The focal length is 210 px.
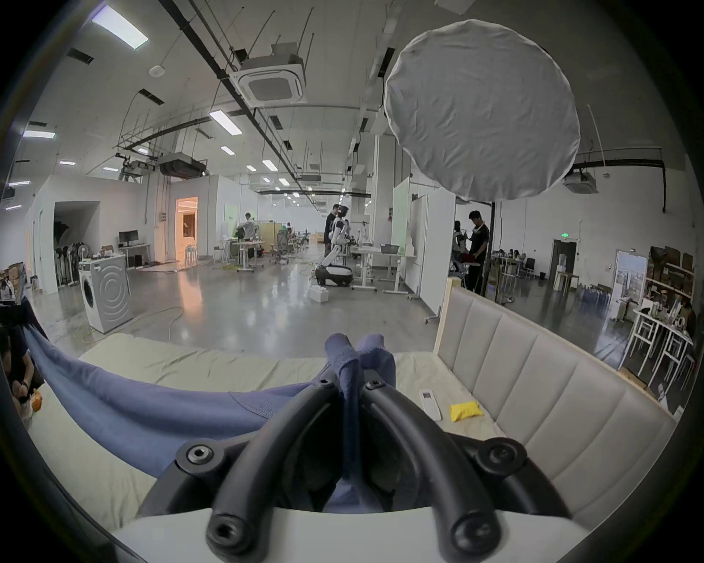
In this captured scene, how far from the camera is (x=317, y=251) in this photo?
660.0 cm

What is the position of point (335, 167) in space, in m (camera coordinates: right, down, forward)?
(-0.640, -4.293, 7.077)

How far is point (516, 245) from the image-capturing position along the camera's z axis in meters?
6.123

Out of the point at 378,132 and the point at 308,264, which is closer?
the point at 378,132

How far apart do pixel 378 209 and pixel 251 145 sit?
478.9cm

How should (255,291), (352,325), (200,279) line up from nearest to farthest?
(352,325)
(255,291)
(200,279)

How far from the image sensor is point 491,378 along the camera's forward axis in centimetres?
55.3

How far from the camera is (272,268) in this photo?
17.213 ft

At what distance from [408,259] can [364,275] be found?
93.5cm

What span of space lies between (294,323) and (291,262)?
4.120 m

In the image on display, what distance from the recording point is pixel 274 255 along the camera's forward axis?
6397 millimetres

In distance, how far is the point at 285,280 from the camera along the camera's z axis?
13.651 feet

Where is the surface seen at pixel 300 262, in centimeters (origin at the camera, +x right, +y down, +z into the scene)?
(-155.4, -56.0, 605.9)

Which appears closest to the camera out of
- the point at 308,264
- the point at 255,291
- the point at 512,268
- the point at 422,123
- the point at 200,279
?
the point at 422,123

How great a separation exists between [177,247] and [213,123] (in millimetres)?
4124

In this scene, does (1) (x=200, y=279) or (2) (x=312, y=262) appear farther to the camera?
(2) (x=312, y=262)

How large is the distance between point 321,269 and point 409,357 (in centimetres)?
314.9

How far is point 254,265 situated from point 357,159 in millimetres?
4732

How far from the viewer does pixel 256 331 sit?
2058mm

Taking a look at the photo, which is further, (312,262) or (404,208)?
(312,262)

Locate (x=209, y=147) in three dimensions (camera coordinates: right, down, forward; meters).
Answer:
(-4.778, -4.494, 4.922)

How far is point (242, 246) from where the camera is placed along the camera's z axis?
5.245 meters

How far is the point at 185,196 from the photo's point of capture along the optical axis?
5.128 m
